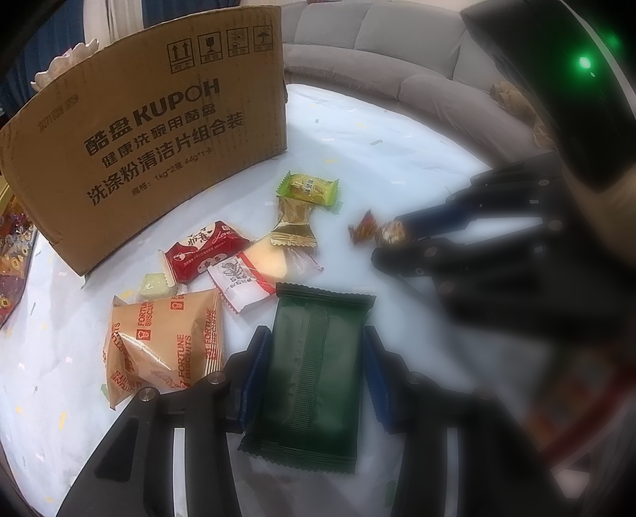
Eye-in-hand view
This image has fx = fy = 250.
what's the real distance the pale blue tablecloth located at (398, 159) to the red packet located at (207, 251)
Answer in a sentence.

The distance separating the pale blue tablecloth located at (398, 159) and the red packet located at (207, 251) is roughly 7.9 inches.

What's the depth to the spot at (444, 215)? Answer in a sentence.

In this image, the depth of the spot at (444, 215) is roughly 5.1 inches.

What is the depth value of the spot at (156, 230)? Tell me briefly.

The depth of the spot at (156, 230) is 6.5 inches.

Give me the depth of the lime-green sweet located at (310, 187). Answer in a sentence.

The depth of the lime-green sweet located at (310, 187) is 7.0 inches.

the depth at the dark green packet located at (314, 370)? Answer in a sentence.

The image puts the dark green packet located at (314, 370) at a depth of 4.2 inches.

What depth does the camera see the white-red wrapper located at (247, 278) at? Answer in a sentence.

Seen from the camera, the white-red wrapper located at (247, 278) lies at a depth of 5.4 inches.

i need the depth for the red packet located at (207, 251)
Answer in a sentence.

From where the picture was taken, the red packet located at (207, 251) is about 5.5 inches away.

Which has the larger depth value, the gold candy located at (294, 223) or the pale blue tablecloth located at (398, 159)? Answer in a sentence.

Between the gold candy located at (294, 223) and the pale blue tablecloth located at (398, 159), the one lying at greater depth is the pale blue tablecloth.

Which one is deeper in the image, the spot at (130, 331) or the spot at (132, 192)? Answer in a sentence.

Of the two, the spot at (132, 192) and the spot at (130, 331), the farther is the spot at (132, 192).

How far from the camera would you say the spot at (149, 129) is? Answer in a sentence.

The spot at (149, 129) lies at roughly 4.6 inches from the camera.

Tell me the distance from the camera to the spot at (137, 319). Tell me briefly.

The spot at (137, 319) is at a depth of 3.6 inches.

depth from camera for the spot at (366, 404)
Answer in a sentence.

The z-distance from the camera to the spot at (366, 404) is 4.2 inches.

